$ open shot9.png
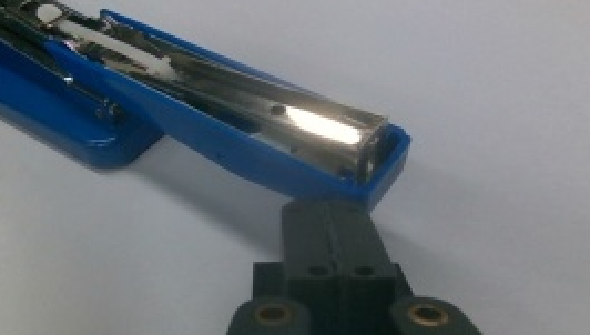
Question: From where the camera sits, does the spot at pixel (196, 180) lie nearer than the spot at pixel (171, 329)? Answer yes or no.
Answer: no

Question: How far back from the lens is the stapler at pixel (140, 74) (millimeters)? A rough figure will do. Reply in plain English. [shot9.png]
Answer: The camera is separated from the stapler at pixel (140, 74) by 139 mm.

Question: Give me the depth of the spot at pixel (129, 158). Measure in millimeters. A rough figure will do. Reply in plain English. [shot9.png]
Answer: The picture puts the spot at pixel (129, 158) at a depth of 157 mm.

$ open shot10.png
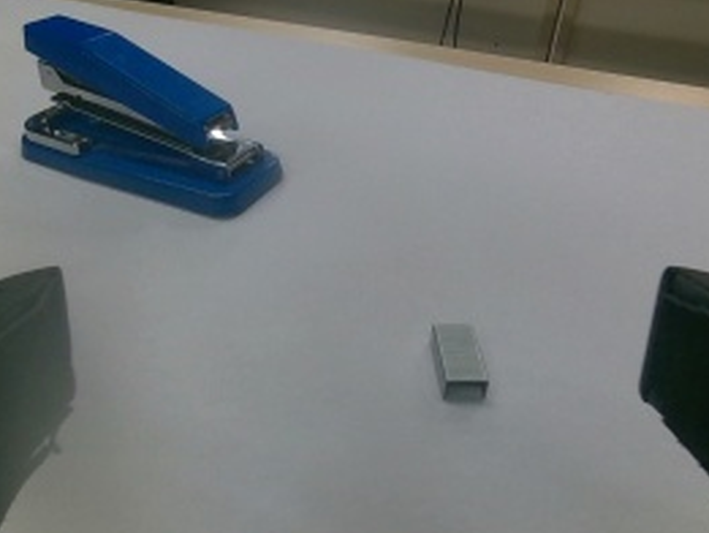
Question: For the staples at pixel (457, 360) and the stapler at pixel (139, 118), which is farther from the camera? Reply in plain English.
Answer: Comparing how far the staples at pixel (457, 360) and the stapler at pixel (139, 118) are from the camera, the farther is the stapler.

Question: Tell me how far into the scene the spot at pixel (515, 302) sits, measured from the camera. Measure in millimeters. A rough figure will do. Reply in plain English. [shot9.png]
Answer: Relative to the camera, the spot at pixel (515, 302) sits at a depth of 125 mm.

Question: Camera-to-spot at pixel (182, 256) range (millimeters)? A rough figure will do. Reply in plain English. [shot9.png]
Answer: The distance from the camera to the spot at pixel (182, 256) is 135 mm.

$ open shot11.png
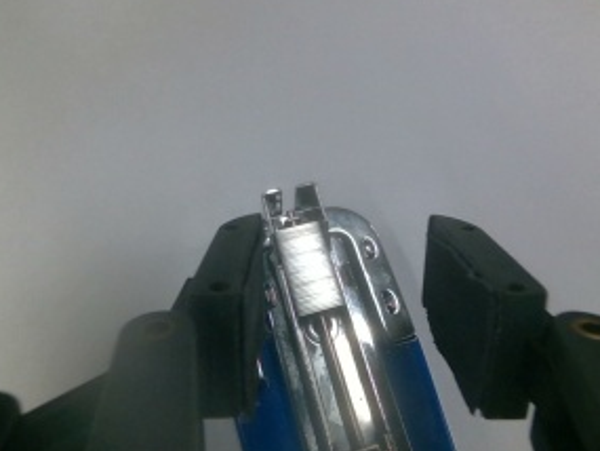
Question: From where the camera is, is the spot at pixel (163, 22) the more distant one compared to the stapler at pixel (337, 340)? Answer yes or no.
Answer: yes

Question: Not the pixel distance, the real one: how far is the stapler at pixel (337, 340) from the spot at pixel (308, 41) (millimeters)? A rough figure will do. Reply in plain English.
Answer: The straight-line distance between the stapler at pixel (337, 340) and the spot at pixel (308, 41) is 141 mm.

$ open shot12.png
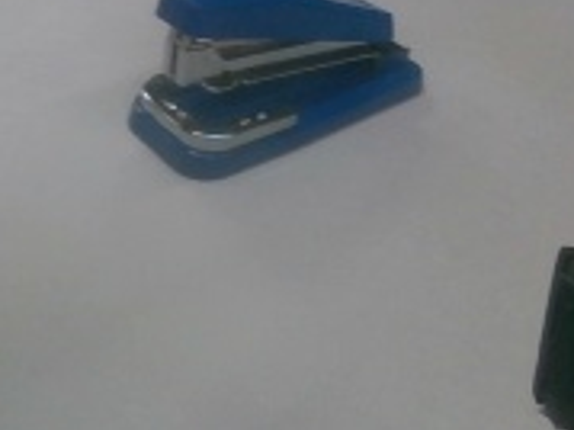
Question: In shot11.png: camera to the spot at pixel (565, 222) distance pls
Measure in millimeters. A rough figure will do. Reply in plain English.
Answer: Seen from the camera, the spot at pixel (565, 222) lies at a depth of 162 mm.

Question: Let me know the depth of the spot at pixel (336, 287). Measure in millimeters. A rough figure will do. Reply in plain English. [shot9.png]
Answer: In camera coordinates, the spot at pixel (336, 287) has a depth of 72 mm.

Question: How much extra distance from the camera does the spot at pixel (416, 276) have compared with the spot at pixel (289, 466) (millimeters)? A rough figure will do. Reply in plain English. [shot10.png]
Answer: The depth offset of the spot at pixel (416, 276) relative to the spot at pixel (289, 466) is 65 mm.

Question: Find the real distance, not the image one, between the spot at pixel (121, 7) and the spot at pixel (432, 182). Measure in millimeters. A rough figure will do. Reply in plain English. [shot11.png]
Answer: A straight line from the spot at pixel (121, 7) to the spot at pixel (432, 182) would be 162 mm long.

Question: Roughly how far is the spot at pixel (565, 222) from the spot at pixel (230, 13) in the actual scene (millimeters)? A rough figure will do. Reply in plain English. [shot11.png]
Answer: The vector from the spot at pixel (565, 222) to the spot at pixel (230, 13) has a length of 165 mm.

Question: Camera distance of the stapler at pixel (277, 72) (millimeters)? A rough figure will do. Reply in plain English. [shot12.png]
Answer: Seen from the camera, the stapler at pixel (277, 72) lies at a depth of 282 mm.

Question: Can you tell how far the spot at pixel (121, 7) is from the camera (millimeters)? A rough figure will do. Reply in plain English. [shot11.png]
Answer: The distance between the lens and the spot at pixel (121, 7) is 210 mm.

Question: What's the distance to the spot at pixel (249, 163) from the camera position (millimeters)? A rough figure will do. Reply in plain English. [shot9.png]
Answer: Seen from the camera, the spot at pixel (249, 163) lies at a depth of 125 mm.

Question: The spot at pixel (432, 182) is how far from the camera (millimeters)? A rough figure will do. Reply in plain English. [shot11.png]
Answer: The z-distance from the camera to the spot at pixel (432, 182) is 169 mm.

